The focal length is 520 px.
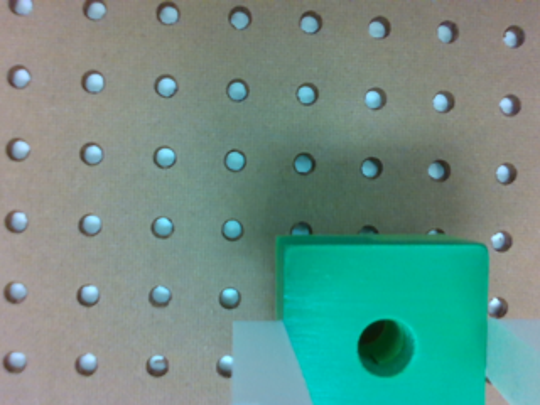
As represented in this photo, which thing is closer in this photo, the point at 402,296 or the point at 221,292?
the point at 402,296

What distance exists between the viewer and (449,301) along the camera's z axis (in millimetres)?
147

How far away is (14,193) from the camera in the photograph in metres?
0.184

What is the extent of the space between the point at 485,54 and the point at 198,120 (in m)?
0.109

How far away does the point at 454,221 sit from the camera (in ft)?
0.641

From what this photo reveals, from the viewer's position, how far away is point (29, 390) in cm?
18.8

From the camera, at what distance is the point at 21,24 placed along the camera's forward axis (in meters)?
0.182

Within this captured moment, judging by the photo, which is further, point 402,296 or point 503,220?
point 503,220

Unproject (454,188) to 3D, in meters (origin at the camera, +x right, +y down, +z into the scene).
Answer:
(0.069, -0.005, 0.195)

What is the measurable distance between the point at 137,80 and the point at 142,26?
19 millimetres

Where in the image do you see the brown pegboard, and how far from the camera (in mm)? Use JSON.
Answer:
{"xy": [152, 169], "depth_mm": 187}

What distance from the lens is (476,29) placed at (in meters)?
0.192

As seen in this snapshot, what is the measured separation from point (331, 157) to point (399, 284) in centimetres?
6.1

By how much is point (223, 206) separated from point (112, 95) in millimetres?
56

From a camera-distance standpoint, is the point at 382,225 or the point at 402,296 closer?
the point at 402,296

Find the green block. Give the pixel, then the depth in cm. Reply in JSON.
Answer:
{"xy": [383, 296], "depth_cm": 14.6}

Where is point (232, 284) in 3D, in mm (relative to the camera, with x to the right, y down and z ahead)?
(-14, 31, 191)

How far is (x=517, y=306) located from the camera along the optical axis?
19.8 cm

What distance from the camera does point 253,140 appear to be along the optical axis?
189mm
